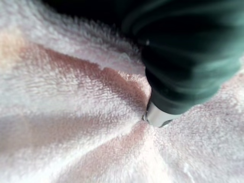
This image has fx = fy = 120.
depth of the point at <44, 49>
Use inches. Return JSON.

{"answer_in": 3.5}

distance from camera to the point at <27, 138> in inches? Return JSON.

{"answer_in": 3.7}

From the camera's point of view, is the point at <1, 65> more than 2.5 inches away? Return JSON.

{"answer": true}

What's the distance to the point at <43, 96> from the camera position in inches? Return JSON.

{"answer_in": 3.7}

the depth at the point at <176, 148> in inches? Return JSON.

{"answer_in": 4.3}

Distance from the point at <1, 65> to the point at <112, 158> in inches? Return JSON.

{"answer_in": 4.1}

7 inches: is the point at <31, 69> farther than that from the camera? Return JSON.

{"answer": false}

